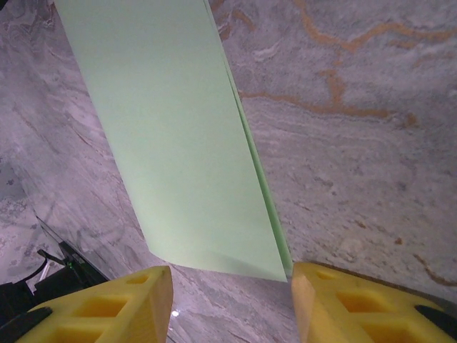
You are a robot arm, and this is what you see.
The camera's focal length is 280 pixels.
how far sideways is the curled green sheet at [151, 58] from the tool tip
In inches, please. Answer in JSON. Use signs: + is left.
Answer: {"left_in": 1.2}
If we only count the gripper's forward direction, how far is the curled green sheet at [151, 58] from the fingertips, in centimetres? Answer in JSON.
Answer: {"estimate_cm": 4.6}
